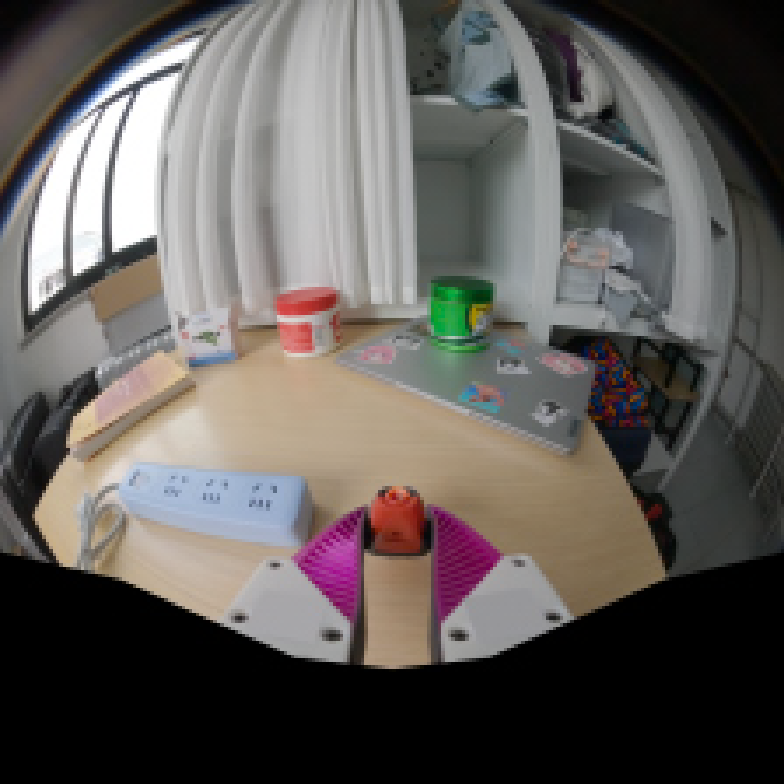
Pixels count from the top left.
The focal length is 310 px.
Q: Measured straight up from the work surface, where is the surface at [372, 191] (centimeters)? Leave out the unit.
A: 24.3
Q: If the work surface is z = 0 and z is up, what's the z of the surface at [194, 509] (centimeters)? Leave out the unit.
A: 3.1
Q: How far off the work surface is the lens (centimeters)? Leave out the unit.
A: 19.1
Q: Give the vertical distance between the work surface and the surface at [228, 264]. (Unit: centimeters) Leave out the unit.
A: 15.3
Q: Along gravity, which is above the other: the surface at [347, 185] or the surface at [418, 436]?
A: surface at [347, 185]
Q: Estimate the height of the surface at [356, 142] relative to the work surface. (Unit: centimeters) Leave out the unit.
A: 33.7
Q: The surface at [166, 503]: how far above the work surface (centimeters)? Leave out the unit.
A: 3.2
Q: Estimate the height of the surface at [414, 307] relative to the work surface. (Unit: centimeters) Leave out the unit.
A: 4.2
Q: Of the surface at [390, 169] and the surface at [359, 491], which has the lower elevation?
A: surface at [359, 491]
